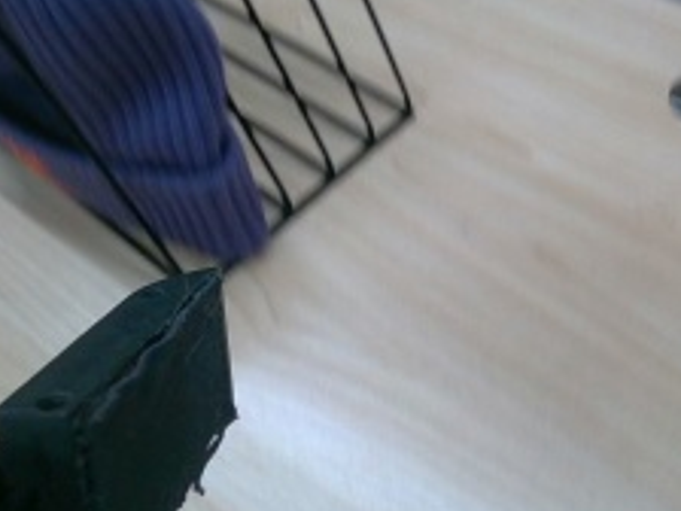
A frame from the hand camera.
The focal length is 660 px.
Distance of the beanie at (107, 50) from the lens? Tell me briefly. 0.243 m or so.
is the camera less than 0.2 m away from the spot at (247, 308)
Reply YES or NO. NO
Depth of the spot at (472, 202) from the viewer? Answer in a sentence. The camera is 0.334 m from the spot at (472, 202).
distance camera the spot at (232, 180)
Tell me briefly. Approximately 0.283 m.
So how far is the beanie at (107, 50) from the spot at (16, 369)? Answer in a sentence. That's roughly 0.147 m.
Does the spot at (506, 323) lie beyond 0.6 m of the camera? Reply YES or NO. NO
